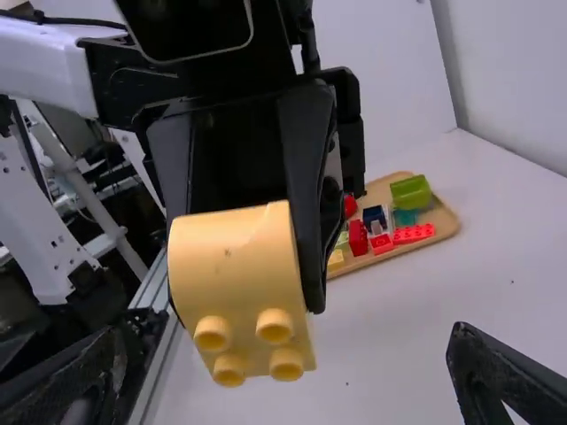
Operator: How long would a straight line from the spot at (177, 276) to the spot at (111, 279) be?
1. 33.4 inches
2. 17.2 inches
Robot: 2.
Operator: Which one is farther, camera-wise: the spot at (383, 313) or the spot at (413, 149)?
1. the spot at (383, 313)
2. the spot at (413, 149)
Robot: 2.
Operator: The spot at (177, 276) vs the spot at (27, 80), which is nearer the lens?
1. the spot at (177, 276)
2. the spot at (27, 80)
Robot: 1.
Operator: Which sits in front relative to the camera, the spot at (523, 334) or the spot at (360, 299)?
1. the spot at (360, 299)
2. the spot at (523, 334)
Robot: 2.
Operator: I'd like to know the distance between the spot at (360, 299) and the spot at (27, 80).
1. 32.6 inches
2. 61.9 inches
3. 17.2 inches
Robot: 3.
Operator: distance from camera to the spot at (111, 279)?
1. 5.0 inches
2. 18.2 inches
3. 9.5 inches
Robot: 2.
